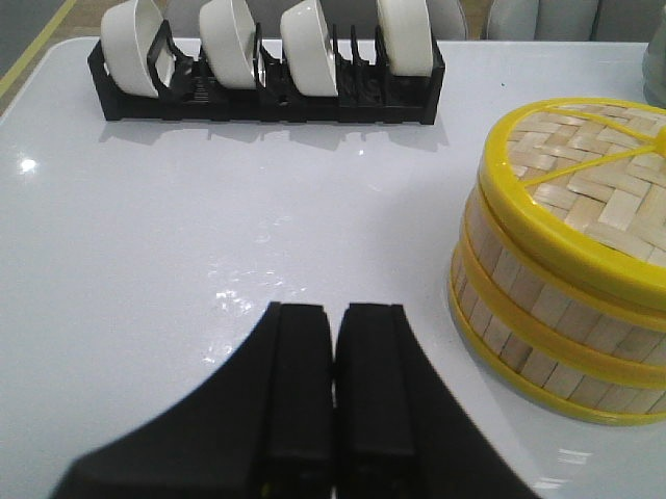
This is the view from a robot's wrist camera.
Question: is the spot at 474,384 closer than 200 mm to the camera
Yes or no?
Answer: No

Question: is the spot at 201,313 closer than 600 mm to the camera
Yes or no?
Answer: Yes

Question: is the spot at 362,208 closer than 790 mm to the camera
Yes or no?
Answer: Yes

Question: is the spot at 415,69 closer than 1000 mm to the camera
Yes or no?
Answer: Yes

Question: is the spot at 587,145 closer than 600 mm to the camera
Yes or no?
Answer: Yes

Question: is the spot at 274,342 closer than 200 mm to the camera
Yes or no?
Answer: Yes

